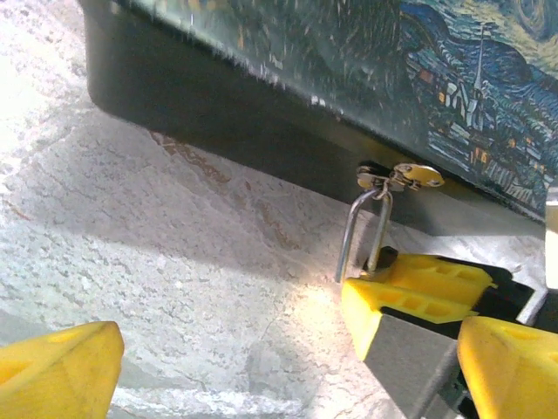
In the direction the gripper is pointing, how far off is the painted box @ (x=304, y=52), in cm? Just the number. 3.7
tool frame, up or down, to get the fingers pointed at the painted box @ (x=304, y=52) up
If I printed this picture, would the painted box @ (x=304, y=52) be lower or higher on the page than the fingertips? higher
